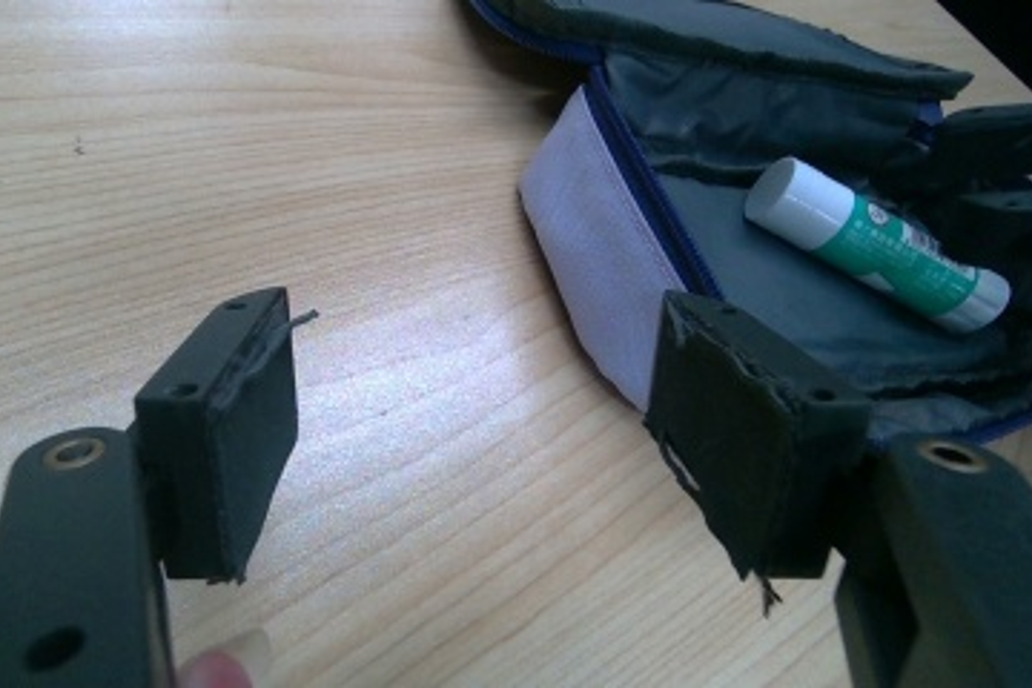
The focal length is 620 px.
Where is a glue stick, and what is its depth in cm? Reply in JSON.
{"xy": [881, 245], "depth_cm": 22.1}
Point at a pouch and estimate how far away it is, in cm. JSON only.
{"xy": [603, 245], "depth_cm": 17.1}
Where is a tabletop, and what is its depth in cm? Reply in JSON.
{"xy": [116, 173], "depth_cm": 15.9}
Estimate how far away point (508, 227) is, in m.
0.199
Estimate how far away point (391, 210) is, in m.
0.185
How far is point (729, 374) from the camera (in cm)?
8.5
